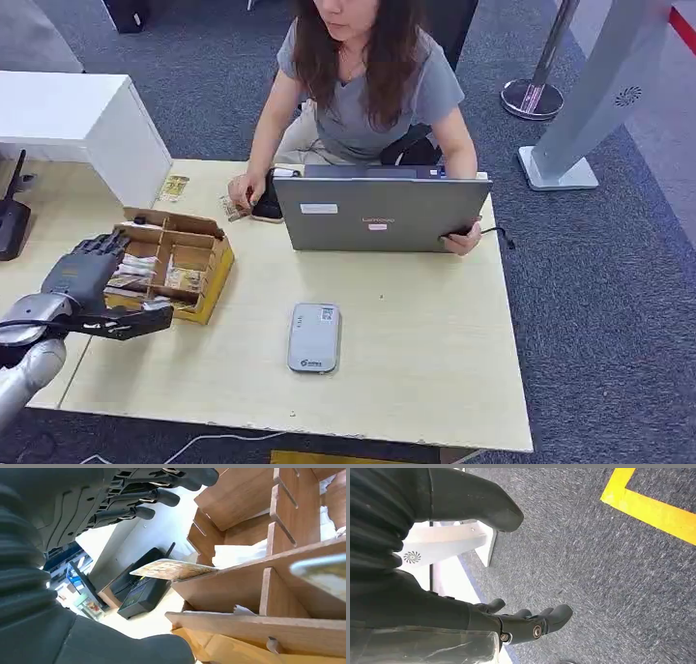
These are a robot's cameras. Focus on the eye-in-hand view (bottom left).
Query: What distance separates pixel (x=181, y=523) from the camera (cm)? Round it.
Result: 62 cm.
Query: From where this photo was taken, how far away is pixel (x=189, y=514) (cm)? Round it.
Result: 58 cm.
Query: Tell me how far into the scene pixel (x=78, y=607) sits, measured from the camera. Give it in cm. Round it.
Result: 82 cm.
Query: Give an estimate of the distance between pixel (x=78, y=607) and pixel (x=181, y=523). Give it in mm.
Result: 613 mm.
